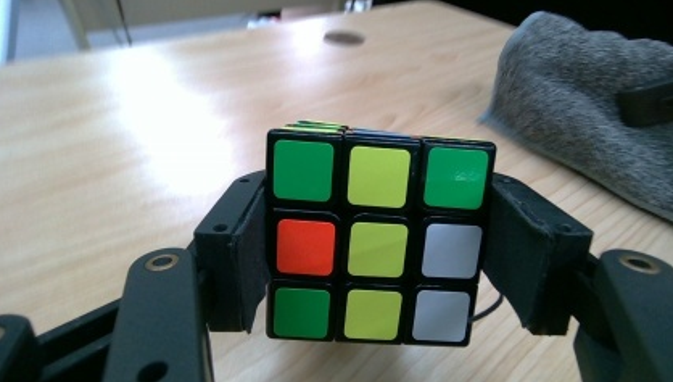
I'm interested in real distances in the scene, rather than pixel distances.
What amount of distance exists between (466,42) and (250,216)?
1.437 ft

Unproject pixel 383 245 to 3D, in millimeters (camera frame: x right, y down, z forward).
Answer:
(12, 14, 91)

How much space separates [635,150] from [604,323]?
213 millimetres

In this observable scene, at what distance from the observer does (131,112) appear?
0.847 feet

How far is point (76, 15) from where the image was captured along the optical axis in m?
1.153

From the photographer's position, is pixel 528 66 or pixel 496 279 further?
pixel 528 66

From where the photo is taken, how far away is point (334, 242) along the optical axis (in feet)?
0.300

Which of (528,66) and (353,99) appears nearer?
(528,66)

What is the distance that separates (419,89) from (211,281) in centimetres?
29.2

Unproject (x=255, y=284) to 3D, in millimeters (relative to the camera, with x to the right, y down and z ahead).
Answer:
(-19, 22, 83)

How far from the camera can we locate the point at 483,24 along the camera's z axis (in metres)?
0.491

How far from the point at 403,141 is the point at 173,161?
0.178 metres

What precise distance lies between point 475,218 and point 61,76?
349 millimetres

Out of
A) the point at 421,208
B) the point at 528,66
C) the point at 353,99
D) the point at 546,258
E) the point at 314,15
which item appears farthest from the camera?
the point at 314,15

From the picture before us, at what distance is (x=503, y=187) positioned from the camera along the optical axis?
8.7cm

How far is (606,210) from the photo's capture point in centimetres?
21.2

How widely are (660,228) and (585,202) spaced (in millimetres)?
40

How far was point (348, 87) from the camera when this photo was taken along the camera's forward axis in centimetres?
31.2

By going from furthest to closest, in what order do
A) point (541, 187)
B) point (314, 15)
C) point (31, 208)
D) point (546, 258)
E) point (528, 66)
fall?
point (314, 15), point (528, 66), point (541, 187), point (31, 208), point (546, 258)

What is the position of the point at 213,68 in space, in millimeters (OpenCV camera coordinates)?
(-114, -113, 323)

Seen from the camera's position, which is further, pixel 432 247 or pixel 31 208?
pixel 31 208

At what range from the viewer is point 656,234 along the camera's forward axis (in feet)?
0.654

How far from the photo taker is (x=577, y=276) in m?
0.067
